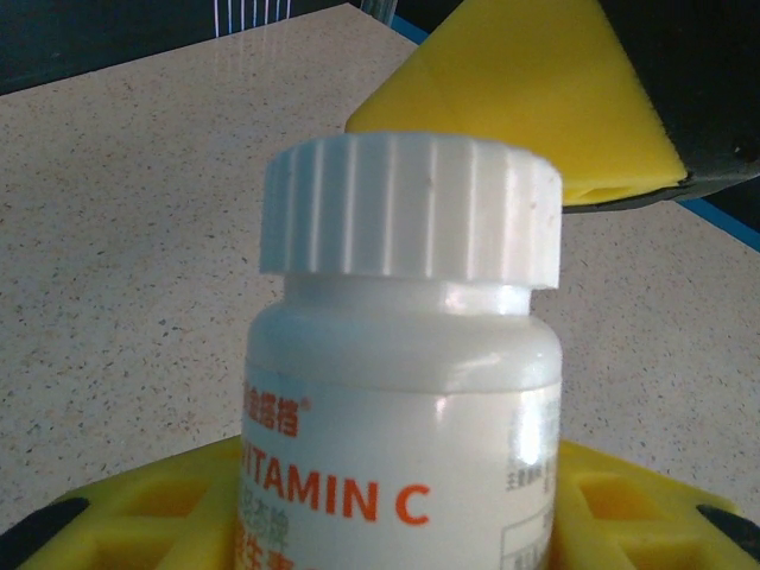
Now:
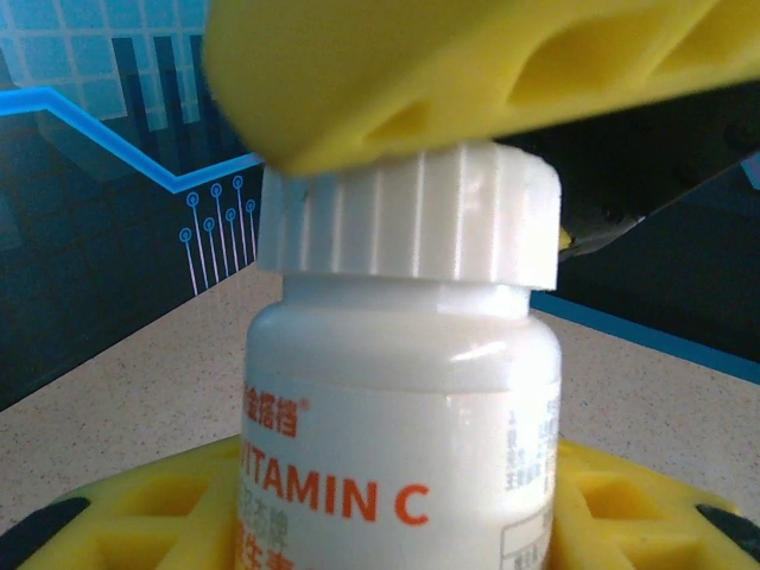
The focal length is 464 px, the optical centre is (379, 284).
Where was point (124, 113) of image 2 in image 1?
out of view
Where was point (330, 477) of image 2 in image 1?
moved
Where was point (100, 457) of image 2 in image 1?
[101, 170]
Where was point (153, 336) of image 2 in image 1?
[165, 67]
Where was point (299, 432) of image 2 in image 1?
moved
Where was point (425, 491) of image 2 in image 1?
moved
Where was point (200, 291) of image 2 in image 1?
[221, 33]
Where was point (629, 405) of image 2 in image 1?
[658, 255]
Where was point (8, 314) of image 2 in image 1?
out of view
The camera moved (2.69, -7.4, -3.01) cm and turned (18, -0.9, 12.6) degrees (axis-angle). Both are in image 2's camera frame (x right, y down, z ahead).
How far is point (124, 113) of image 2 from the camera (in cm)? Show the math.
Match in image 1: out of view, so can't triangulate
Depth by eye: about 43.5 cm
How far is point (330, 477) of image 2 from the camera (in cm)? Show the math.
Match in image 1: it moved, so can't triangulate
Depth by eye: about 4.7 cm
